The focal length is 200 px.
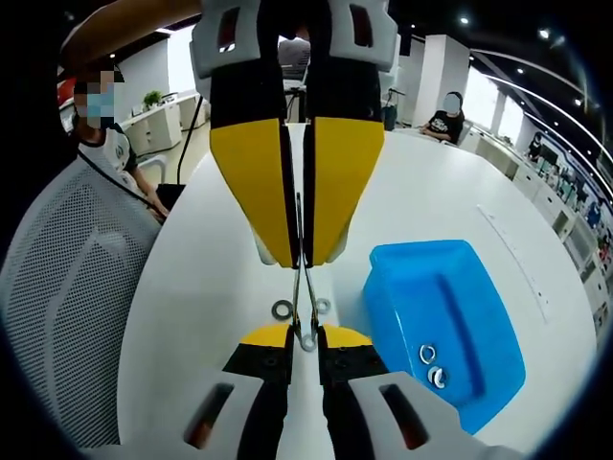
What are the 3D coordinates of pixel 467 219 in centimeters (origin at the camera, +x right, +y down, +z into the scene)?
(28.8, -2.6, 28.2)

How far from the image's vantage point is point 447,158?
1.701ft

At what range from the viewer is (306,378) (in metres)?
0.125

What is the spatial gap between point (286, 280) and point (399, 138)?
0.636 meters

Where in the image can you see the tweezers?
[304, 278]

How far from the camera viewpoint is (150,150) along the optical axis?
240.3cm

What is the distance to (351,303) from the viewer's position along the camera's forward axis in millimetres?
174

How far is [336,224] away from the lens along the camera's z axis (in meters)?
0.062

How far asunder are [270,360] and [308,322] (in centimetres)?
9.5

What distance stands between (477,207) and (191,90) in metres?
4.777

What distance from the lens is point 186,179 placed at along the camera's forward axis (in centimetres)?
174.3

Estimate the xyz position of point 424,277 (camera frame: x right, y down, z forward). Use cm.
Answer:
(12.5, 4.6, 18.8)

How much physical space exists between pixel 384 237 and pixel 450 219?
150 millimetres

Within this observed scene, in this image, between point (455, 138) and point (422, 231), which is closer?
point (422, 231)

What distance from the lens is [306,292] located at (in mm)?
180

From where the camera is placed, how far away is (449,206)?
0.306 meters

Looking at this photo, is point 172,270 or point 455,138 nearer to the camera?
point 172,270
